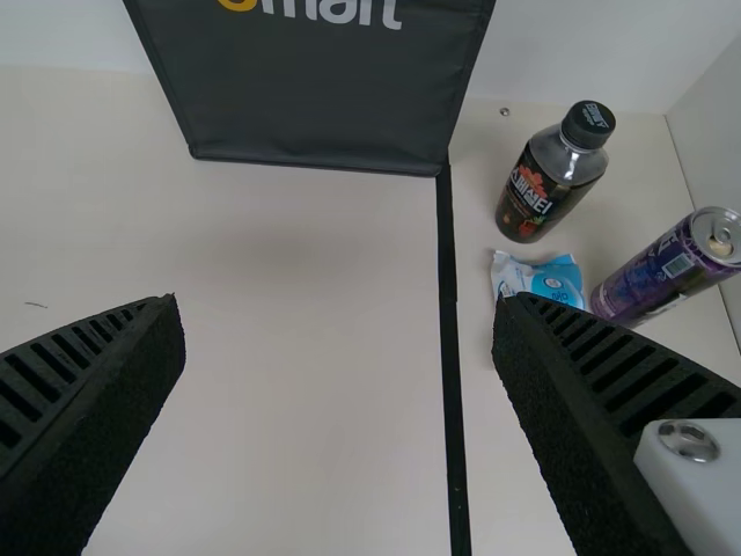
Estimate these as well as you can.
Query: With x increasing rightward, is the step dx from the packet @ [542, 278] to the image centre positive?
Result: no
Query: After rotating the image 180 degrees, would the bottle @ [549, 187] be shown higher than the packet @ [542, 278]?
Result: no
